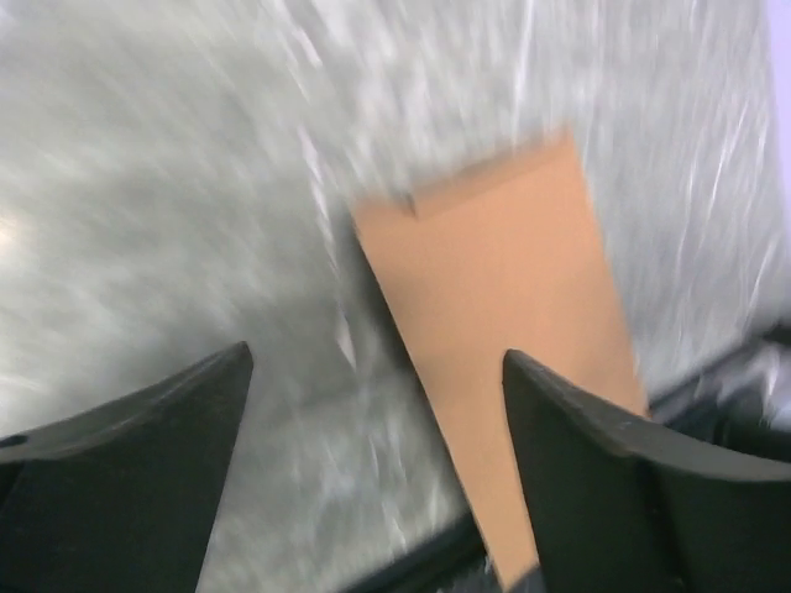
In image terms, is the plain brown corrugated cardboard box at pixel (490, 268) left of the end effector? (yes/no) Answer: No.
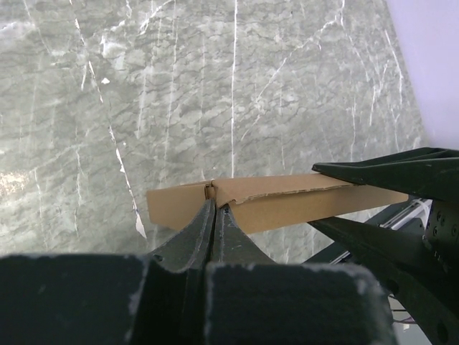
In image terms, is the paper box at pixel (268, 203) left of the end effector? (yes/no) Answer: No.
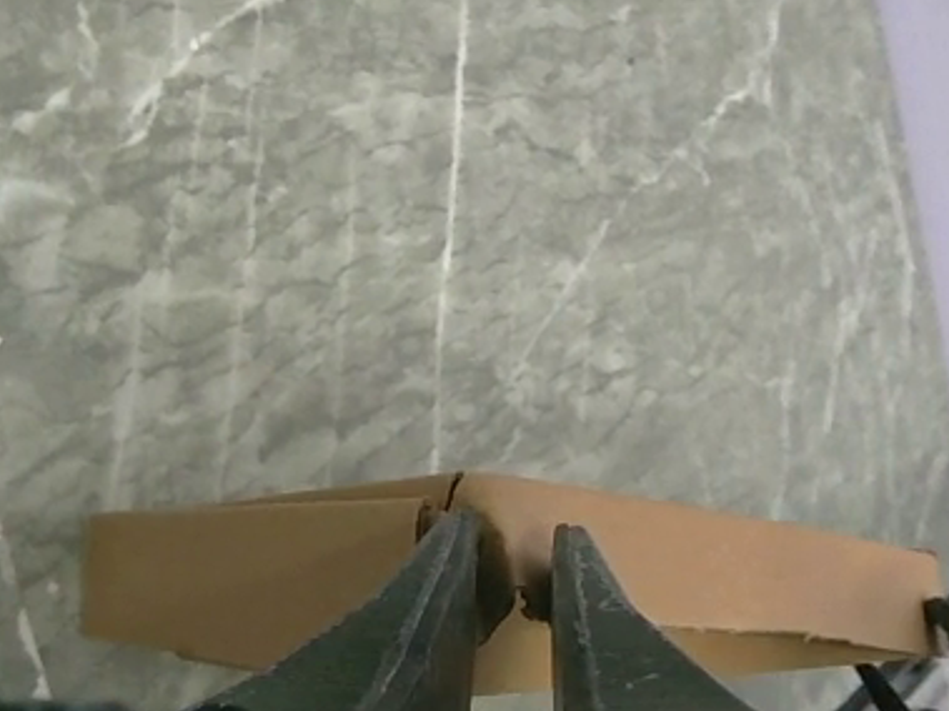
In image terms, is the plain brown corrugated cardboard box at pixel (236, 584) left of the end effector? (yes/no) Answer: Yes.
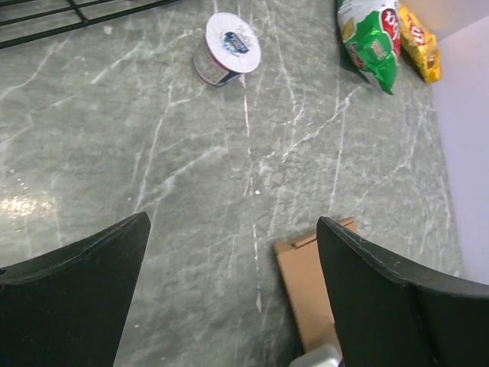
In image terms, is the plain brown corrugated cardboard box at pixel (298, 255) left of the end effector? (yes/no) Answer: No.
